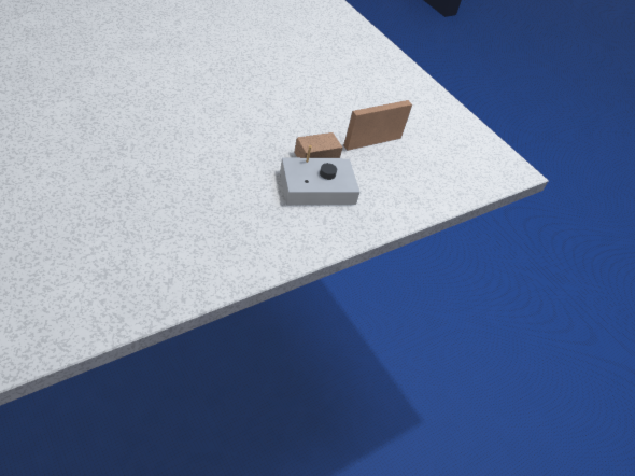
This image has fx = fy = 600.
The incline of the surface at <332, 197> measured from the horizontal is 89°.
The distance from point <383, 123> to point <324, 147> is 0.13 m.
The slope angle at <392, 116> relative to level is 90°.
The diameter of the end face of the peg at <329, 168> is 0.03 m.
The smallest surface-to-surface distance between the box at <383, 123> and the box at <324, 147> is 0.03 m.
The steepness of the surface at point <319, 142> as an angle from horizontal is 0°.
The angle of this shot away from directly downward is 43°.
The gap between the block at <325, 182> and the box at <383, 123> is 0.06 m.
